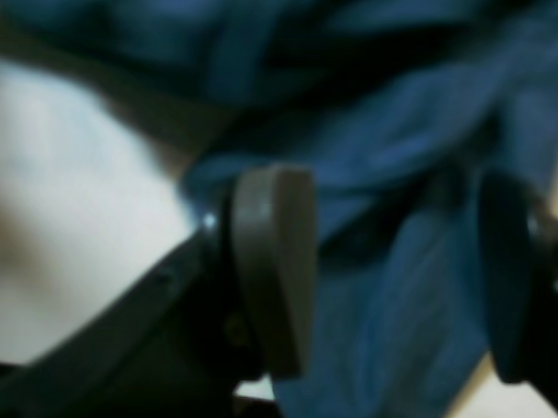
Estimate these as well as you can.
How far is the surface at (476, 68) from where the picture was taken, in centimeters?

18.6 cm

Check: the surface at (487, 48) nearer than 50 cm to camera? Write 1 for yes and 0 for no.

1

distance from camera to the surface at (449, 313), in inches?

7.0 in

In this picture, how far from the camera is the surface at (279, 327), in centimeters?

8.9 cm

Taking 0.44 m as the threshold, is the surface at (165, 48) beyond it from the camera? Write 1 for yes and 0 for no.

0

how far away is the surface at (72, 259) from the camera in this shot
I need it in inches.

9.5 in

